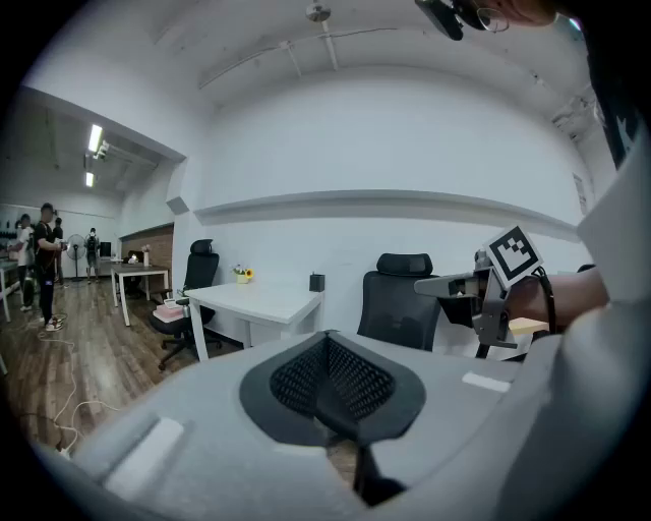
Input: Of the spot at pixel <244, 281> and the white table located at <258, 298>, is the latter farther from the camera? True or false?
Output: false
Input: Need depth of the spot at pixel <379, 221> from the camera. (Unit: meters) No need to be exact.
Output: about 1.10 meters
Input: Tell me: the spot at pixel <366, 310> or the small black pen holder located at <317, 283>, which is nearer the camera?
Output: the spot at pixel <366, 310>
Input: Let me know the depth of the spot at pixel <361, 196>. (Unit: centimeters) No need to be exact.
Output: about 109 centimeters
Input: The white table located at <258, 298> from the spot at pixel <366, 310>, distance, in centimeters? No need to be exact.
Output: about 66 centimeters
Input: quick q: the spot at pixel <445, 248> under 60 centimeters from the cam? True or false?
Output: false
